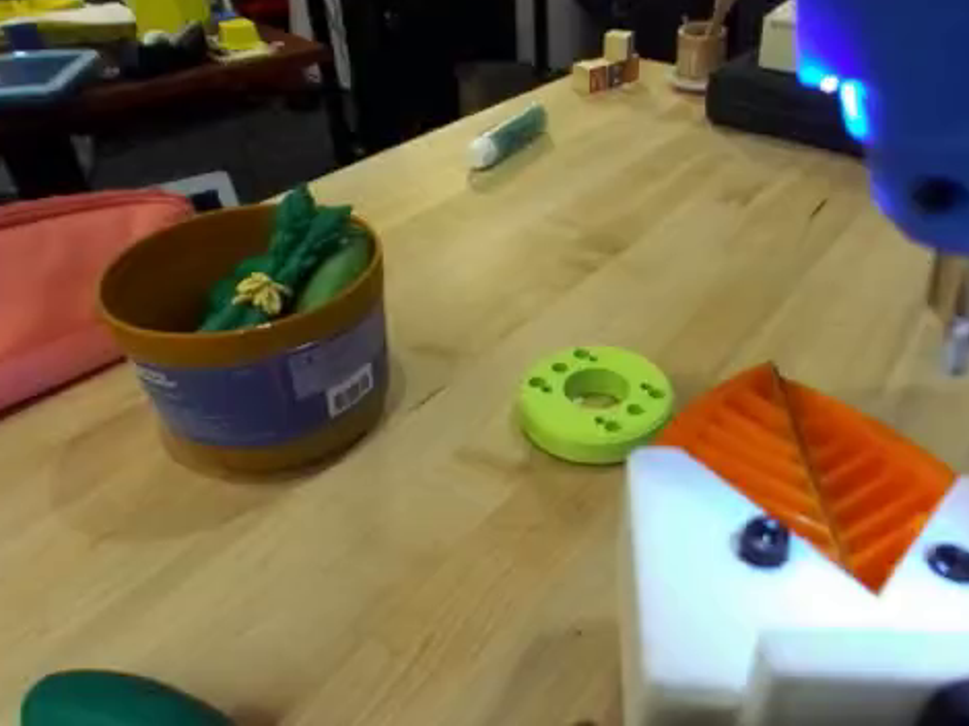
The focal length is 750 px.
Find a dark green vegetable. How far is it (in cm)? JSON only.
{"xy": [87, 696], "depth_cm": 26.9}
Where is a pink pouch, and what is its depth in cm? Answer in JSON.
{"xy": [27, 252], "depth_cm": 44.6}
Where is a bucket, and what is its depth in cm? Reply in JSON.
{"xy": [264, 392], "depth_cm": 35.8}
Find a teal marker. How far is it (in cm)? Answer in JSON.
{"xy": [522, 128], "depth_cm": 78.2}
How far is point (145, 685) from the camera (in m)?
0.28
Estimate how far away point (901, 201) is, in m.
0.10
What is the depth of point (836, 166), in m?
0.76
